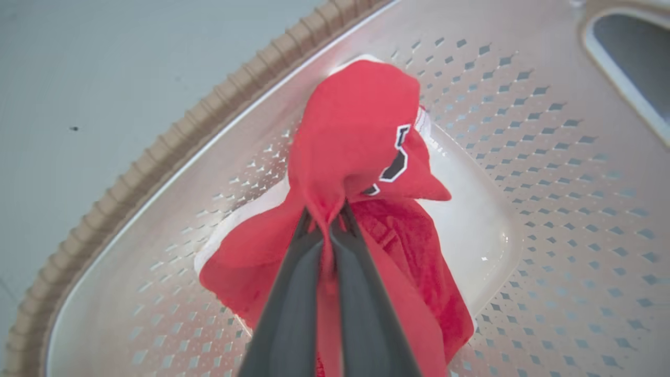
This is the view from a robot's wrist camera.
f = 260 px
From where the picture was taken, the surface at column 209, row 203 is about 5.9 inches away.
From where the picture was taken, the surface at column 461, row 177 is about 9.0 inches away.
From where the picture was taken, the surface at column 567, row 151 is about 5.9 inches away.
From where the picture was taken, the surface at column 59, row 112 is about 10.1 inches away.
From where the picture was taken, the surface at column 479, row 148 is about 8.0 inches away.
